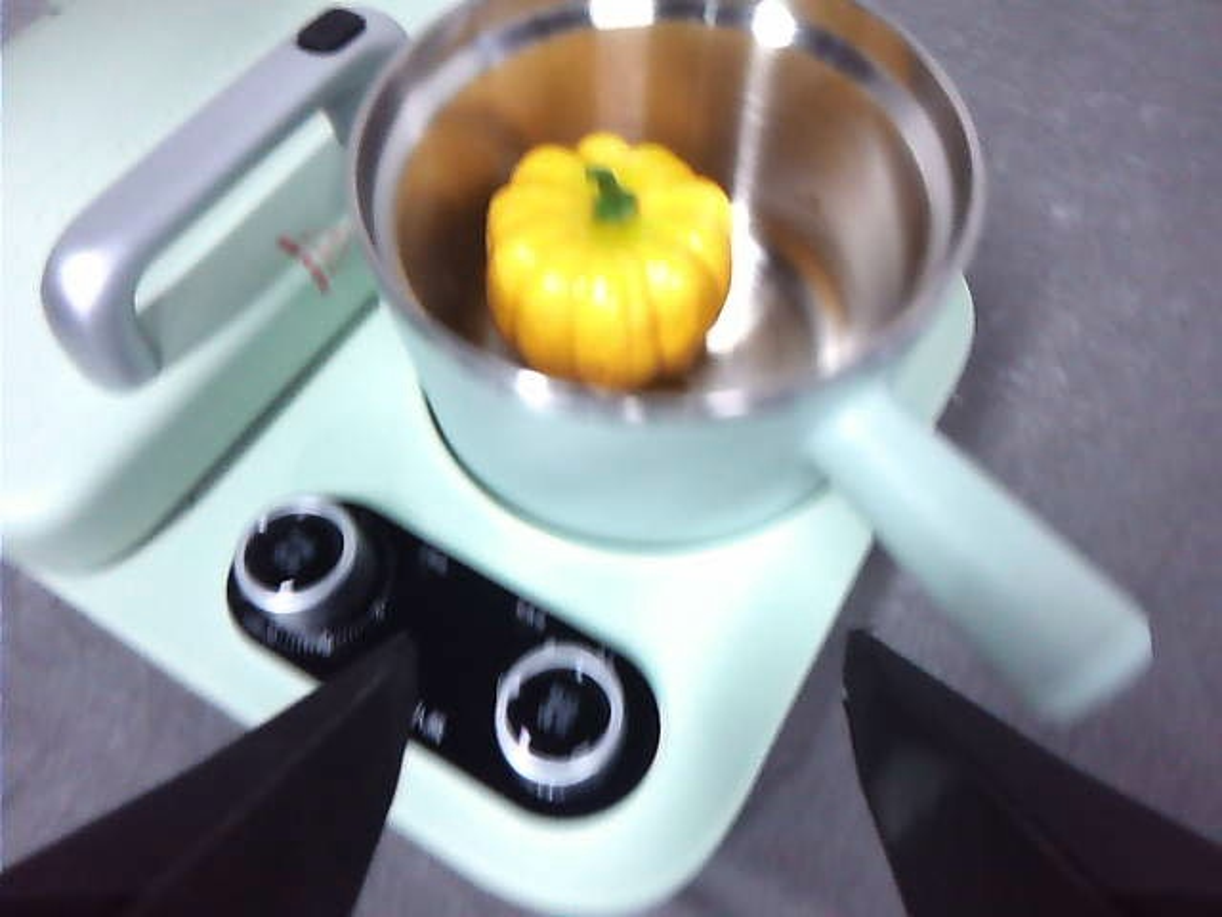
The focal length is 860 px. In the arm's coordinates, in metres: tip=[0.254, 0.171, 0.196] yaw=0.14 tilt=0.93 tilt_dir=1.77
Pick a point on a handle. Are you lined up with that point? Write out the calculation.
Handle: pixel (1028, 600)
Spot straight below the gripper: (656, 814)
Gap right in the picture ≈ 0.080 m
Gap up in the picture ≈ 0.031 m
Picture right, in the arm's axes = (cos(yaw), sin(yaw)) = (cos(0.14), sin(0.14)) = (0.990, 0.140)
Picture up, in the arm's axes = (-sin(yaw), cos(yaw)) = (-0.140, 0.990)
Move = gap right * picture right + gap up * picture up = 0.080 * (0.990, 0.140) + 0.031 * (-0.140, 0.990) = (0.075, 0.042) m
New position = tip + move = (0.254, 0.171) + (0.075, 0.042) = (0.329, 0.213) m
Distance to move = sqrt(0.075^2 + 0.042^2) = 0.086 m
Lined up (within 0.02 m)? 0.086 >= 0.02, so no
